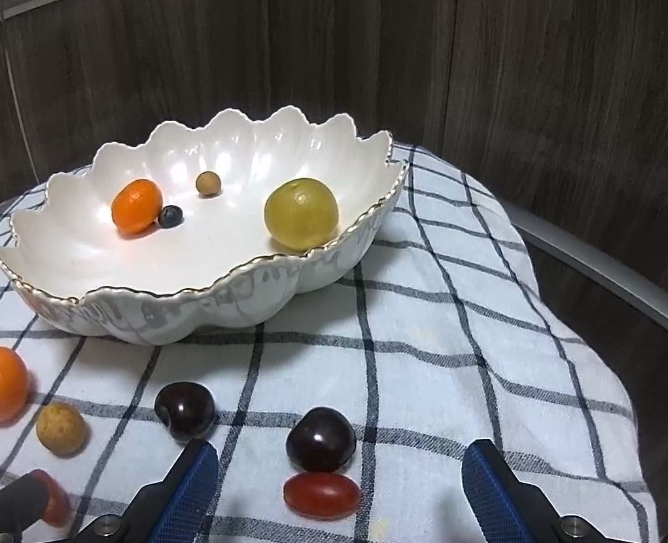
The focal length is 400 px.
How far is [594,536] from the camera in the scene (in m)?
0.058

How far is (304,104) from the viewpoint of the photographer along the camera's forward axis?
658 mm

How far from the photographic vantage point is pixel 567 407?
16.3 centimetres

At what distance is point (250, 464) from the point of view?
0.154 m

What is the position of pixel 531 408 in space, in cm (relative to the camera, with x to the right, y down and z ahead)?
(9.3, 6.1, 16.5)

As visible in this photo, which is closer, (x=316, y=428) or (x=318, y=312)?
(x=316, y=428)

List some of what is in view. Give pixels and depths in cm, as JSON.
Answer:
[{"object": "tan longan", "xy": [59, 428], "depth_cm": 14.5}, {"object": "white scalloped bowl", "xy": [216, 307], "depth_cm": 16.6}]

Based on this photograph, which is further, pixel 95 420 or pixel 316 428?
pixel 95 420

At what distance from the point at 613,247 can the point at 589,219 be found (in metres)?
0.042

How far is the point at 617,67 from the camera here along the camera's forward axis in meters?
0.284

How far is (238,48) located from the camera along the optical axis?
0.626m

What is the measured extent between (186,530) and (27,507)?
76 mm

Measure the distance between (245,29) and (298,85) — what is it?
14.8 cm

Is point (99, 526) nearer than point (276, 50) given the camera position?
Yes

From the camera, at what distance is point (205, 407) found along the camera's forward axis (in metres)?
0.161

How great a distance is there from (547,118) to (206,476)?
0.444 m

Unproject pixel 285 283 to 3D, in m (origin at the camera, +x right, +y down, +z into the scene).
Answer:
(-0.021, 0.005, 0.171)

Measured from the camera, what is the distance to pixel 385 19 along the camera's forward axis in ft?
1.522
